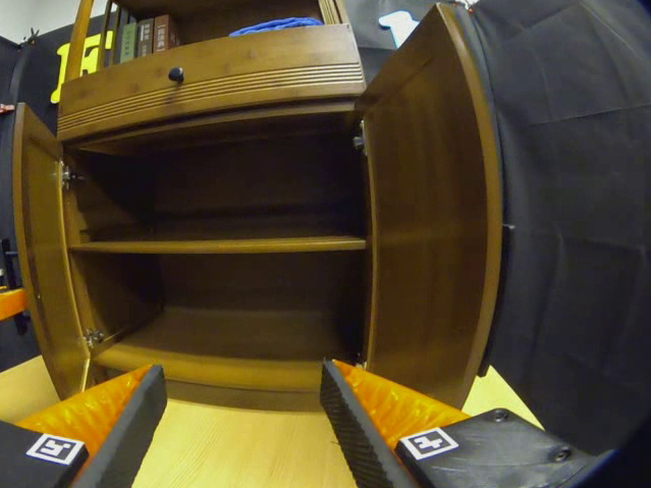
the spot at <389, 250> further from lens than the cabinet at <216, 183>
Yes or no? no
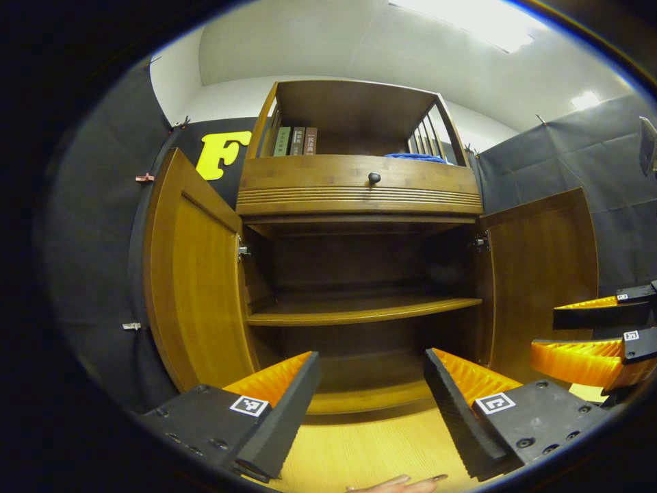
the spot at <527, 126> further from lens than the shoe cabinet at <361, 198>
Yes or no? yes
